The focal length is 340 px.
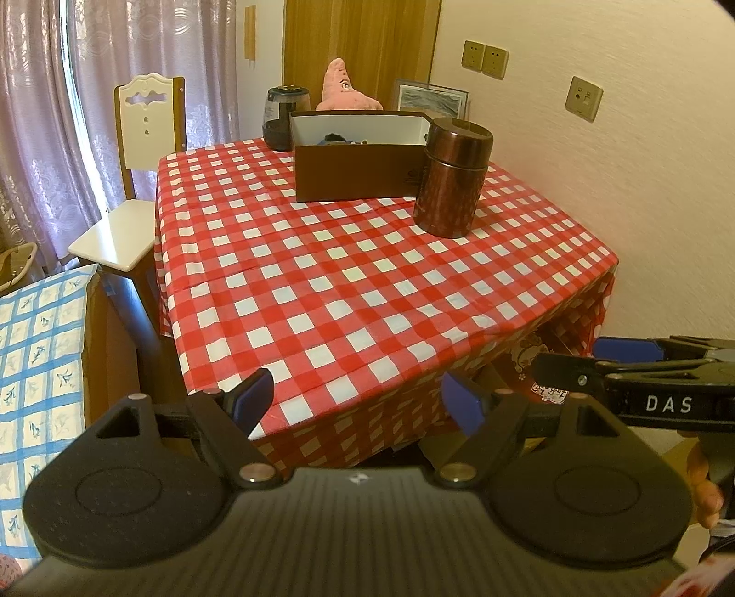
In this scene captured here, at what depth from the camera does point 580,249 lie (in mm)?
622

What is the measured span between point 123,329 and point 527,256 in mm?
1321

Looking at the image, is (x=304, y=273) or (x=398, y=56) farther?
(x=398, y=56)

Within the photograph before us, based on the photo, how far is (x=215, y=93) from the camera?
139.9cm

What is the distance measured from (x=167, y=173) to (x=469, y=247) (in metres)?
0.702

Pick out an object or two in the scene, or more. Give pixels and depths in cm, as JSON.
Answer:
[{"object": "pink star-shaped plush toy", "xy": [342, 89], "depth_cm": 81.5}, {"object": "white chair", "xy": [122, 233], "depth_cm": 104.6}, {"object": "open brown box", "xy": [358, 158], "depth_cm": 60.1}, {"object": "table", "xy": [368, 284], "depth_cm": 49.5}, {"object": "tall brown canister", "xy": [451, 177], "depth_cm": 52.0}, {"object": "dark jar", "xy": [280, 117], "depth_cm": 76.8}]

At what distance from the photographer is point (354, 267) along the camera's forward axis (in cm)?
52.1

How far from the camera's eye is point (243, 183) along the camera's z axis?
2.261 feet

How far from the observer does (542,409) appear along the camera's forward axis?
83mm

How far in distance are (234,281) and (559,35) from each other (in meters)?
0.897

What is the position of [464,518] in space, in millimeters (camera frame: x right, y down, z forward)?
(18, 38, 46)

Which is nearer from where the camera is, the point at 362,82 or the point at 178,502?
the point at 178,502

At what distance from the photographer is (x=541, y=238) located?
2.068ft

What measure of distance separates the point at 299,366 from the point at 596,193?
745mm

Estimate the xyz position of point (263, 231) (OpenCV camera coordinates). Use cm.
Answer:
(-16.3, -10.3, 56.6)

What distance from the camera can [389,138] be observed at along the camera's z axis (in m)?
0.826

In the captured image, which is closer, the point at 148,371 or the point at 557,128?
the point at 557,128

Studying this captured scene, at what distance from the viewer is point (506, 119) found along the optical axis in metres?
0.797
